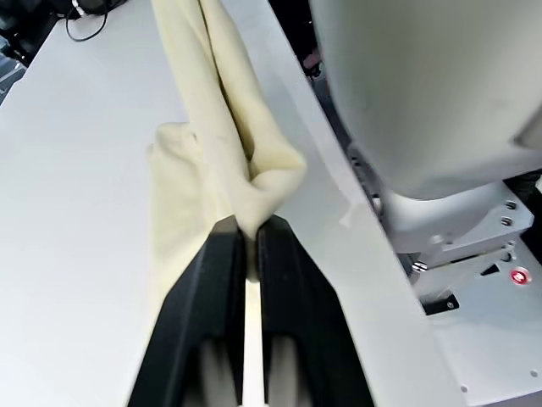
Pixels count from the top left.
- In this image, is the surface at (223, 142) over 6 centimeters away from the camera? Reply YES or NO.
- YES
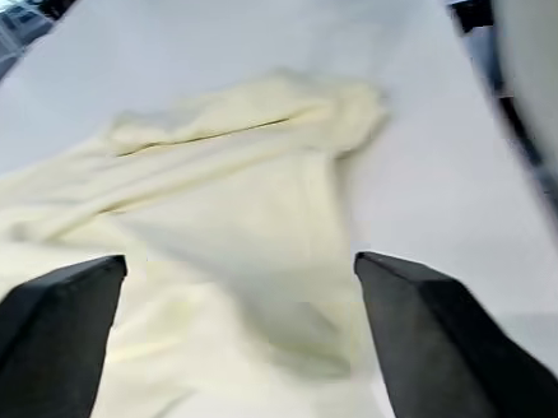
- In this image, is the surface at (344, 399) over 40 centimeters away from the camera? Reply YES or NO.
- NO
